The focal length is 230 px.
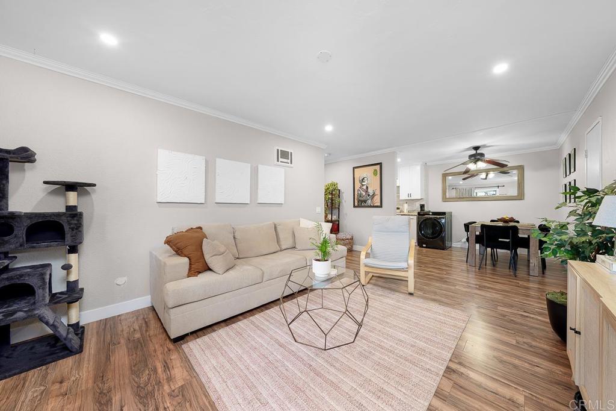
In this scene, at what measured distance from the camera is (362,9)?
1.58 m

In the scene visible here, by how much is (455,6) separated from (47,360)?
3.93m

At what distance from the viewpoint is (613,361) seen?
0.89 m

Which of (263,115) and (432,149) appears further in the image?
(432,149)

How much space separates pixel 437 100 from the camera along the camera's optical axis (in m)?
2.94

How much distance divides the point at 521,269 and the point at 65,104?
683 centimetres

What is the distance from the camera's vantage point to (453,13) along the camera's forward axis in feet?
5.27

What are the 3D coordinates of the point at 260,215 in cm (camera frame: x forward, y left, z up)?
(378, 80, -17)

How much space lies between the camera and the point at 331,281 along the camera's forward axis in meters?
2.19

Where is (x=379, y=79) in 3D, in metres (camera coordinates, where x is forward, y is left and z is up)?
(2.46, -0.78, 1.37)

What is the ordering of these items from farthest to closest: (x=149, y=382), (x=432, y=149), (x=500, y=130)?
(x=432, y=149)
(x=500, y=130)
(x=149, y=382)

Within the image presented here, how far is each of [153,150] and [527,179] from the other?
7.59 meters

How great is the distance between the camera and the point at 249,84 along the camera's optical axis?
2553 millimetres

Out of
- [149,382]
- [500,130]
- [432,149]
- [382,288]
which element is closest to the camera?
[149,382]

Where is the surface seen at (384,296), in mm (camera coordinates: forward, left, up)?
(2906, -981, -1167)

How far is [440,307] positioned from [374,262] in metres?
0.90

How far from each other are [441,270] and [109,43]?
5.28 meters

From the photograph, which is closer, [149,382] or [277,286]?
[149,382]

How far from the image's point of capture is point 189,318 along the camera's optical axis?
2.02 meters

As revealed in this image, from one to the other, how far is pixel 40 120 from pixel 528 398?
14.3 ft

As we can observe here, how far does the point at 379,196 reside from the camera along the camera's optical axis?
5492mm

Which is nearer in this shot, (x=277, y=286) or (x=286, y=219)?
(x=277, y=286)

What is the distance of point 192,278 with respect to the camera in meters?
2.15
